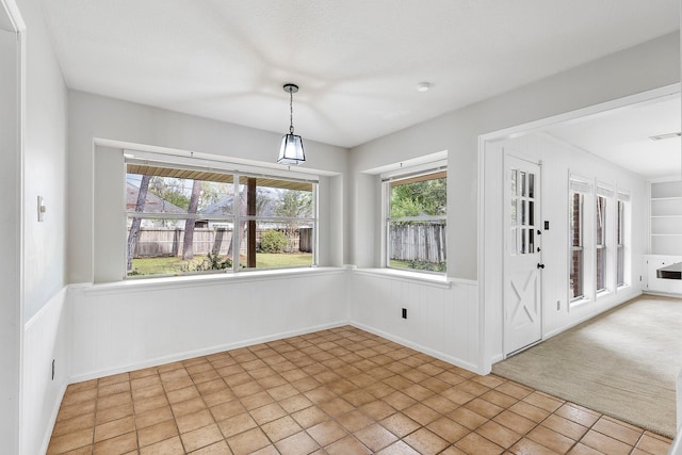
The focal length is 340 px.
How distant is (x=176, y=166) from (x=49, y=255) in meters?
1.80

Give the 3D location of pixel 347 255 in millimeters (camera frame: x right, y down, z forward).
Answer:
(99, 395, 4859)

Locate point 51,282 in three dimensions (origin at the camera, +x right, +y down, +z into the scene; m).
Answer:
(-1.95, 0.37, 2.29)

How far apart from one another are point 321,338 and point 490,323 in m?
1.98

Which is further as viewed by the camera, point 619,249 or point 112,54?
point 619,249

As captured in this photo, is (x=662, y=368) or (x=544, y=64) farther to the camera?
(x=662, y=368)

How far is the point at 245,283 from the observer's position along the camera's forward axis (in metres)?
3.95

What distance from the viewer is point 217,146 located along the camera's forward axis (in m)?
3.77

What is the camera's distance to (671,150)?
4.95 meters

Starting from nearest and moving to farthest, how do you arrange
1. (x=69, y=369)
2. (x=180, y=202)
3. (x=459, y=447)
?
1. (x=459, y=447)
2. (x=69, y=369)
3. (x=180, y=202)

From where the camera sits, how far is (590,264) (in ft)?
16.9

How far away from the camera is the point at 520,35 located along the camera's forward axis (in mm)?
2146

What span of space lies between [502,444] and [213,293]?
296cm

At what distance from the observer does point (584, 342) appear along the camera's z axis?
398 cm

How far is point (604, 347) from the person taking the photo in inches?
150

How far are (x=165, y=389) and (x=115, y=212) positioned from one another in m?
1.78

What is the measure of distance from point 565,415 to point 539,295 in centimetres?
177

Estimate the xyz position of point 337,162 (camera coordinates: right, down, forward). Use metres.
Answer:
(-0.05, -0.91, 4.79)

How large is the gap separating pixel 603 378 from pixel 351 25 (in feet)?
11.7

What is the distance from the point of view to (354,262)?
4.80 meters

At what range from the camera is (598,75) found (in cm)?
242

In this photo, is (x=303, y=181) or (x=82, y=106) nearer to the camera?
(x=82, y=106)

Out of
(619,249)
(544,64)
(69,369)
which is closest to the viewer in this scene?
(544,64)
